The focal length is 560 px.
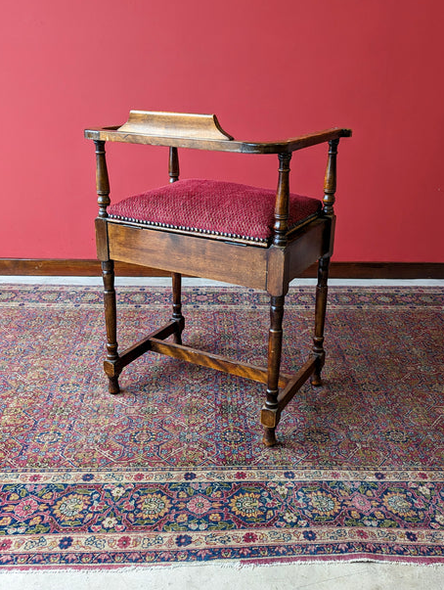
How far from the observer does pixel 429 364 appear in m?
2.41

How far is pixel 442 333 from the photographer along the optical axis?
8.82ft

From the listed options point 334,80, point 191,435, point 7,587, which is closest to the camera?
point 7,587

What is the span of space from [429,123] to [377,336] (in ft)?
4.27

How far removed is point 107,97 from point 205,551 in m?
2.43

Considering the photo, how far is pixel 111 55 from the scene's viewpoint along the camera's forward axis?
2978mm

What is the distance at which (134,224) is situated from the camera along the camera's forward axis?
1.90 metres

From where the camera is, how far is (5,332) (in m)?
2.64

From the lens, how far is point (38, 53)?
298 centimetres

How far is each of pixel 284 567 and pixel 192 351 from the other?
951 millimetres

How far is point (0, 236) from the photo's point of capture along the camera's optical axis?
3.30 metres

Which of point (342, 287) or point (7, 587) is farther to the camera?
point (342, 287)

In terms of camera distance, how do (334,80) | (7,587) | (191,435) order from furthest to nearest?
1. (334,80)
2. (191,435)
3. (7,587)

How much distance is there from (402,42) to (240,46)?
873mm

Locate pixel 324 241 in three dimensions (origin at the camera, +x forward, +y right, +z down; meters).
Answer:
(2.02, 0.37, -0.20)

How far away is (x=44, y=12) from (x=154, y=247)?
1.84 meters

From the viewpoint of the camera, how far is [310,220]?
191 centimetres

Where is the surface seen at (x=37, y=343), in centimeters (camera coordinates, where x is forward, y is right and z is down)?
(254, -83, 22)

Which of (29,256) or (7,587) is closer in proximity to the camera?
(7,587)

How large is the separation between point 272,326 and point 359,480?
54 centimetres

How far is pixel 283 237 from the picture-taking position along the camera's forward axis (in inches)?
64.9

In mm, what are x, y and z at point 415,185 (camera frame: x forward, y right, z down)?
(3187, 1116, -633)

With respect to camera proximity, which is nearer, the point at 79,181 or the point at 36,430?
the point at 36,430
